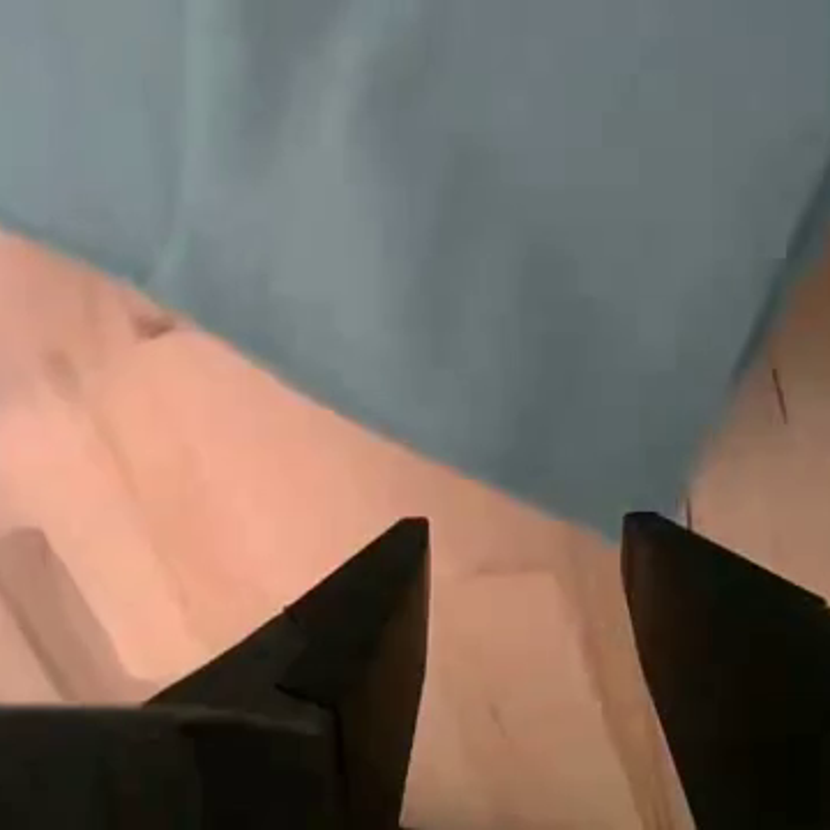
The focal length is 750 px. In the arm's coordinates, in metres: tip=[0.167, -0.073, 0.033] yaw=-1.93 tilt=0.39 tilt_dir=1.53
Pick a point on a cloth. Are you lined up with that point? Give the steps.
Cloth: at (487, 204)
Going straight down, the gripper lands at: (593, 425)
Offset right in the picture: about -0.023 m
Offset up in the picture: about 0.041 m
Picture right, in the arm's axes = (cos(yaw), sin(yaw)) = (cos(-1.93), sin(-1.93)) = (-0.352, -0.936)
Picture up, in the arm's axes = (-sin(yaw), cos(yaw)) = (0.936, -0.352)
Move = offset right * picture right + offset up * picture up = -0.023 * (-0.352, -0.936) + 0.041 * (0.936, -0.352) = (0.046, 0.007) m
Target = tip + move = (0.167, -0.073) + (0.046, 0.007) = (0.213, -0.066) m
Distance to move = sqrt(0.046^2 + 0.007^2) = 0.047 m
Lined up (within 0.02 m)? 0.047 >= 0.02, so no
